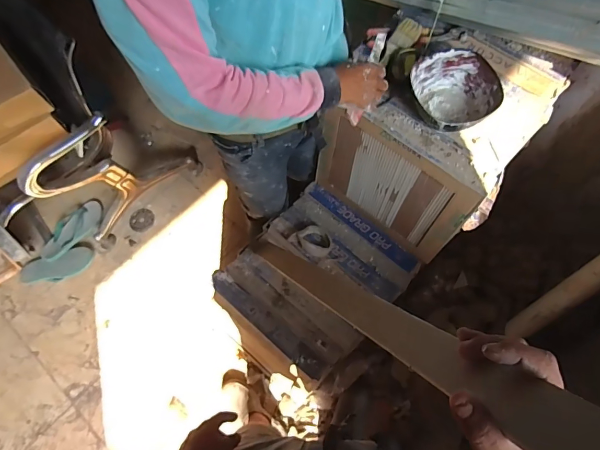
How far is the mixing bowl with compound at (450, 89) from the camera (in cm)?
76.3
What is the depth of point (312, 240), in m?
1.07
